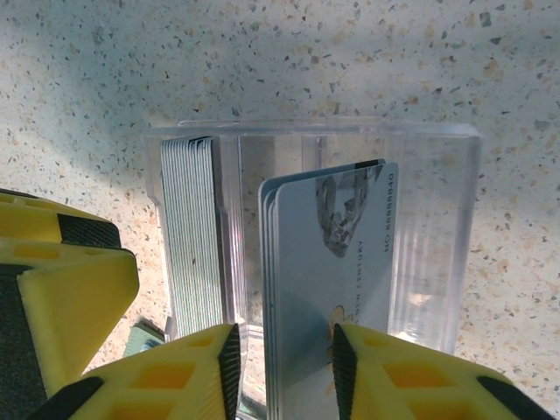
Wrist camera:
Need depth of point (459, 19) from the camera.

approx. 11.6 cm

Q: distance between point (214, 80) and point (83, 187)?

approx. 10.4 cm

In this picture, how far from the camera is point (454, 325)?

approx. 14.2 cm

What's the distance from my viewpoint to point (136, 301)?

approx. 20.2 cm

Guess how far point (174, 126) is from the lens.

approx. 16.4 cm

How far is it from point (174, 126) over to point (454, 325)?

approx. 15.3 cm

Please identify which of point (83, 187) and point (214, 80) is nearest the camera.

point (214, 80)

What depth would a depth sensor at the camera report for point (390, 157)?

approx. 13.3 cm

